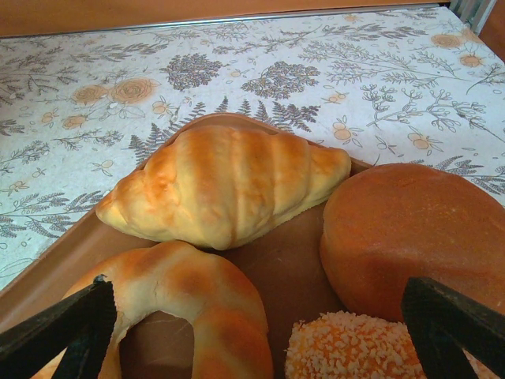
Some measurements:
[request] to point at the bread near (222,185) how must the gripper move in left right and up down
I need it in cm.
[reply] Left by 1.7 cm; up by 0.8 cm
[request] How far is the round brown bun near (402,220) from the fingertips, broken down into sideways, up-down and forward-back (cm)?
[reply] Right by 6.0 cm; up by 0.3 cm; forward by 3.8 cm
[request] how far till the fingertips are even with the bread near (222,185)
I need it in cm.
[reply] ~6.3 cm
